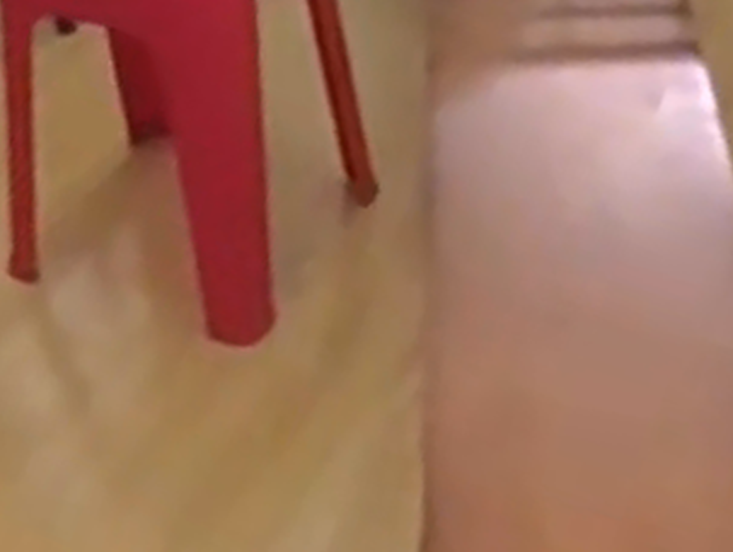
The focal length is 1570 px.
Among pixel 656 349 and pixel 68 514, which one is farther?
pixel 68 514

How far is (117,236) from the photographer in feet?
7.385

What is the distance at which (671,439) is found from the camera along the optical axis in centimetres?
108.5

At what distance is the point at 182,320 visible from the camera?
2100mm

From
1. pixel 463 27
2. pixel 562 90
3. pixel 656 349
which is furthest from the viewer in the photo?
pixel 463 27

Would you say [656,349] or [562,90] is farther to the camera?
[562,90]

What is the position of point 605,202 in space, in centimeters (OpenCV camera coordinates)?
(19.4, -6.1, 132.0)

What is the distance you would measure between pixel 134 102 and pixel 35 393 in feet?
1.650

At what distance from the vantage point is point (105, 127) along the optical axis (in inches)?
87.38

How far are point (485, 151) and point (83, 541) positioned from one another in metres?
0.634

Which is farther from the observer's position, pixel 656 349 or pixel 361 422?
pixel 361 422

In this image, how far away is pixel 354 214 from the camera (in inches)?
84.98

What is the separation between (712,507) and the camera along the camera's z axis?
3.381 feet

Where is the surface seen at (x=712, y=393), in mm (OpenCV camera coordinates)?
(236, 80, 1129)

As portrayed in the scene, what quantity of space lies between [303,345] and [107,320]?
0.315 m

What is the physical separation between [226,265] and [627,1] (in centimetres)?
56.9

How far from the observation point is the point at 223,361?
1.912 metres

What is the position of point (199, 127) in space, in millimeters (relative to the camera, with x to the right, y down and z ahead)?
(-197, -176, 1853)

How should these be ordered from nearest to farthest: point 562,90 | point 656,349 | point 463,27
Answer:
point 656,349, point 562,90, point 463,27

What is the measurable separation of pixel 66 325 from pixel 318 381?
425mm

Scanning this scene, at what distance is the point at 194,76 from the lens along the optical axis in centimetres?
182.2

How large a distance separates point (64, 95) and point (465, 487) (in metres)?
1.317

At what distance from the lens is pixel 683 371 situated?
115.2 cm
